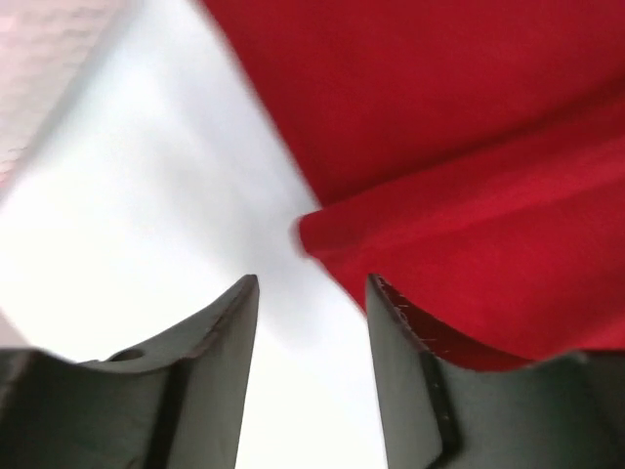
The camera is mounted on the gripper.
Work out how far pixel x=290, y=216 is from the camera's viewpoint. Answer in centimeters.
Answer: The depth is 18.4cm.
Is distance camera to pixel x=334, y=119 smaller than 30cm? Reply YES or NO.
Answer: YES
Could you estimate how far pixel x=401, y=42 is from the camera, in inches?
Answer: Looks like 5.5in.
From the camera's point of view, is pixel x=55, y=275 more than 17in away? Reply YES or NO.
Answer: NO
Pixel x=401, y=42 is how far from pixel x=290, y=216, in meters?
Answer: My estimate is 0.089m.
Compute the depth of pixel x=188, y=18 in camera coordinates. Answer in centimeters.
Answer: 15.6cm from the camera.
